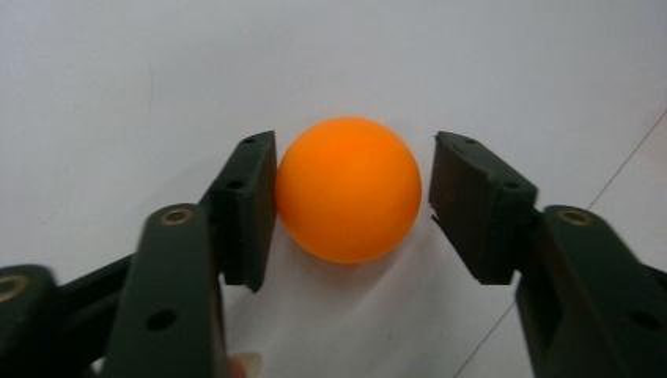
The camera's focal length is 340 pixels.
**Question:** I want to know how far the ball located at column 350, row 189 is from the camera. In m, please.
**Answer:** 0.081

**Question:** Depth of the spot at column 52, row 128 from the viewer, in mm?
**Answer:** 115

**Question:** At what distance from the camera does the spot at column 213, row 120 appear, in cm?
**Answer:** 12.1

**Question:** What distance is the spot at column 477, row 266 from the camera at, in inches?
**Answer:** 3.2

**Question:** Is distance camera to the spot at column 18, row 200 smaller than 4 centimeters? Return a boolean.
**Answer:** false

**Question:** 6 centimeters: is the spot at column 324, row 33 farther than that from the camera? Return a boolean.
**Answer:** true

